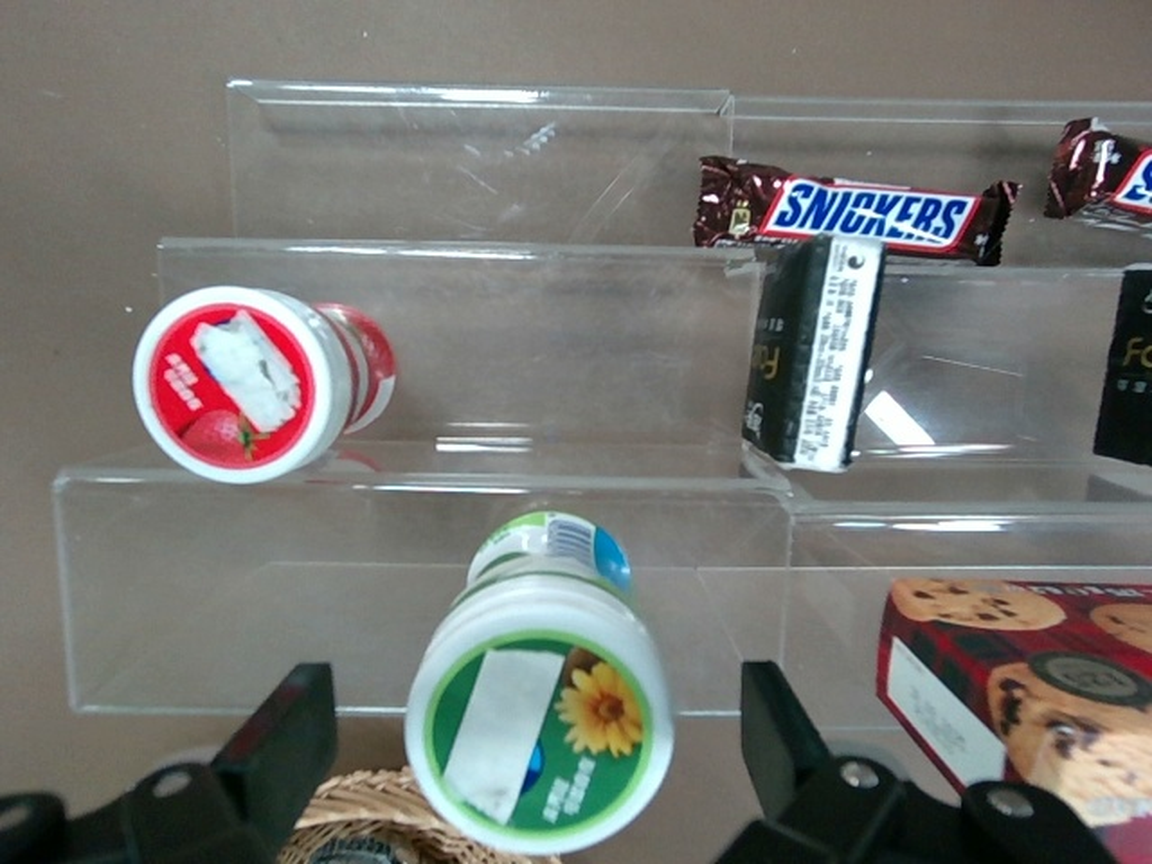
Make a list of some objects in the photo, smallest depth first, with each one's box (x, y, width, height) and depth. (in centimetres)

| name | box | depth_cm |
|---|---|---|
| white green-lidded bottle | [405, 513, 268, 342] | 13.5 |
| red cookie box | [877, 580, 275, 284] | 15.6 |
| white red-lidded bottle | [133, 286, 263, 198] | 18.6 |
| clear acrylic display stand | [54, 239, 1098, 490] | 28.2 |
| Snickers chocolate bar | [1044, 119, 108, 110] | 30.6 |
| Snickers chocolate bar | [695, 157, 324, 109] | 31.1 |
| brown wicker basket | [279, 767, 281, 97] | 32.3 |
| clear acrylic display stand | [229, 81, 504, 164] | 34.5 |
| clear acrylic display stand | [733, 95, 419, 173] | 34.8 |

